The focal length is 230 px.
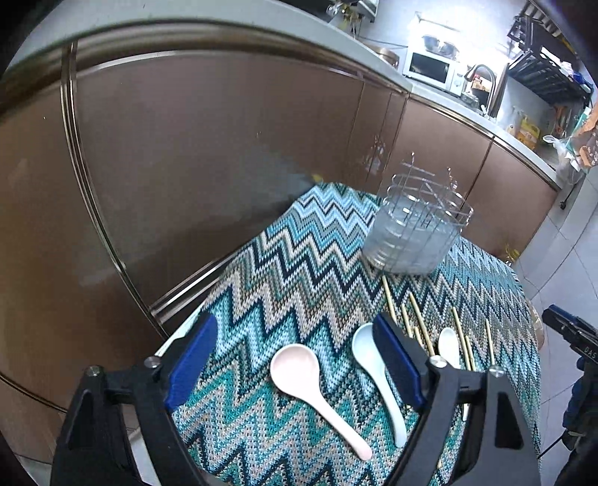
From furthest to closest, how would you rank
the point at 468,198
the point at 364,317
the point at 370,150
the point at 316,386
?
the point at 468,198 → the point at 370,150 → the point at 364,317 → the point at 316,386

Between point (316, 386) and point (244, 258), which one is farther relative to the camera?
point (244, 258)

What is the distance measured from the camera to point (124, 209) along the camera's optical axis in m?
0.178

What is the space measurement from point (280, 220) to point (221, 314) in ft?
0.662

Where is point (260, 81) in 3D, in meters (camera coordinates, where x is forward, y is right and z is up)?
(0.223, -0.043, 0.210)

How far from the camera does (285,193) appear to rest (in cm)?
42.0

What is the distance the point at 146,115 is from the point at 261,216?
268mm

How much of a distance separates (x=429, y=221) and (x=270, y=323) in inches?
9.55

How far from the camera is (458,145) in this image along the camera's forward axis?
77.8 centimetres

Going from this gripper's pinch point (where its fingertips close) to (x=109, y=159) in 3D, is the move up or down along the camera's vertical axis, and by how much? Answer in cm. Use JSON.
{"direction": "up", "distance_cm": 11.5}

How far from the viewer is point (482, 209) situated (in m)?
0.841

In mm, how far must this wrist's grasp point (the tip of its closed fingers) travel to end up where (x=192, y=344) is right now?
65

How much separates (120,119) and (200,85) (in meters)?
0.086

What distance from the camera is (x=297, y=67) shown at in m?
0.250

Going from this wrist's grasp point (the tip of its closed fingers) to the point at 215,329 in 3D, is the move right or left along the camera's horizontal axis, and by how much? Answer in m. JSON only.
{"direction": "left", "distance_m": 0.040}

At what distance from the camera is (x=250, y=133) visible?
267 millimetres

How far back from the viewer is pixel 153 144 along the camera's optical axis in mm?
169

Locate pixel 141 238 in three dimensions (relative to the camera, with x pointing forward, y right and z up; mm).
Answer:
(213, -171, 14)

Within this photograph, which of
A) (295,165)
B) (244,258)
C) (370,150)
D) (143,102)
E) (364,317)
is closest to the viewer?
(143,102)

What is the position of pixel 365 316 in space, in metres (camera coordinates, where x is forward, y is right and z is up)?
(0.275, 0.088, -0.082)

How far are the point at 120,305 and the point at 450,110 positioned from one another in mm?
1255

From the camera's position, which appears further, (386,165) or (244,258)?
(386,165)

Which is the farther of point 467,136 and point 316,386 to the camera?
point 467,136

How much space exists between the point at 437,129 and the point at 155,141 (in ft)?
3.661

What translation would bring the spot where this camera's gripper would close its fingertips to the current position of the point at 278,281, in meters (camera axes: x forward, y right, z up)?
(0.166, -0.023, -0.004)

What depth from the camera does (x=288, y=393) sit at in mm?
186

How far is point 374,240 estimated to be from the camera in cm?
32.3
